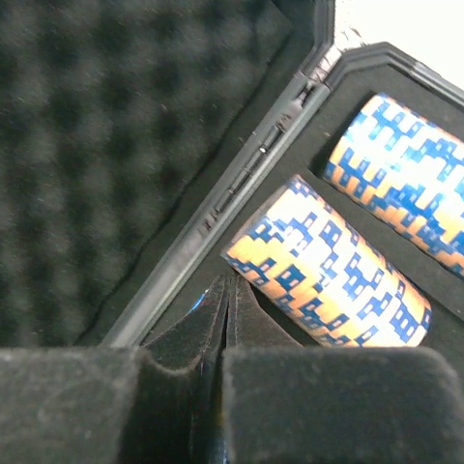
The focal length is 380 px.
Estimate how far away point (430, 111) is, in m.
0.141
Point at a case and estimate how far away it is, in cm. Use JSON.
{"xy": [326, 72], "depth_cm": 15.2}
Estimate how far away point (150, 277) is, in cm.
16.1
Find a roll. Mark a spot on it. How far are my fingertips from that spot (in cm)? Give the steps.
Where the fingertips would meet: at (233, 284), depth ≈ 14.9 cm
Roll: at (296, 250), depth ≈ 11.9 cm
Forward = object depth − fingertip depth = 11.9 − 14.9 = -3.0 cm
Right of the fingertips ≈ 2.1 cm
Down from the fingertips ≈ -1.4 cm
Straight-line distance = √(forward² + right² + down²) = √((-3.0)² + 2.1² + (-1.4)²) = 3.9 cm
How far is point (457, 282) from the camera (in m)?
0.135
